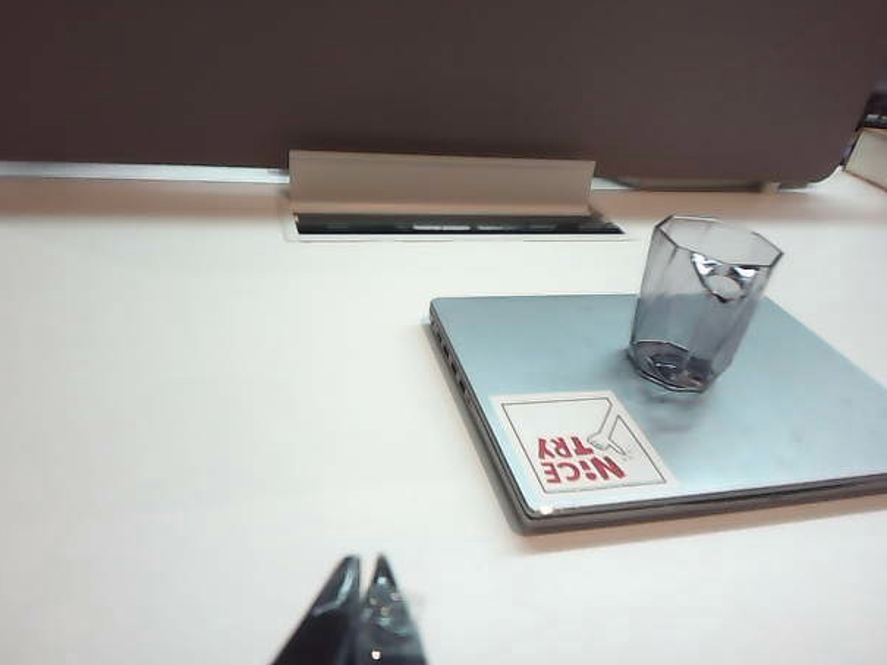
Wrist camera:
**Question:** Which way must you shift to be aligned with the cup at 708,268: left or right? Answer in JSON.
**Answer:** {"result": "right"}

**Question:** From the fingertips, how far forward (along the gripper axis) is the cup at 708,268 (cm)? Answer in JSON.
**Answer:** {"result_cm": 31.3}

